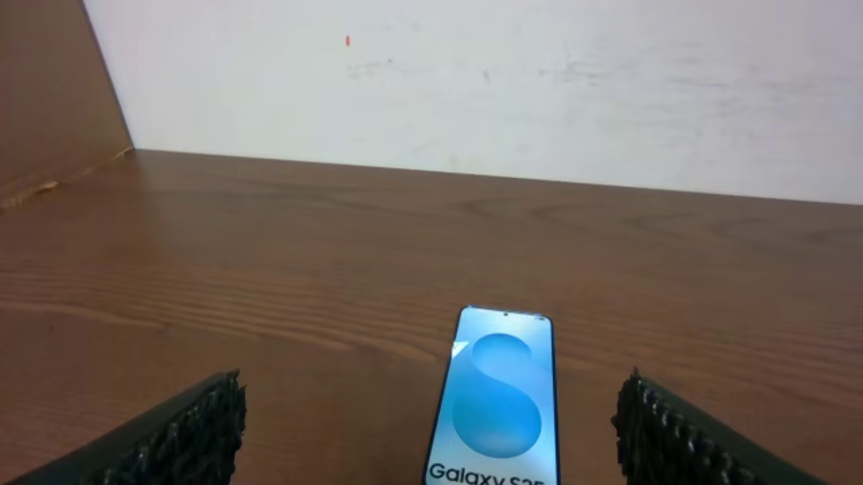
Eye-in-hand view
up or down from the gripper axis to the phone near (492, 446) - Down.
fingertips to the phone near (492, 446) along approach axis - 10.7 cm.
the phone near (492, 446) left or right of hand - Right.
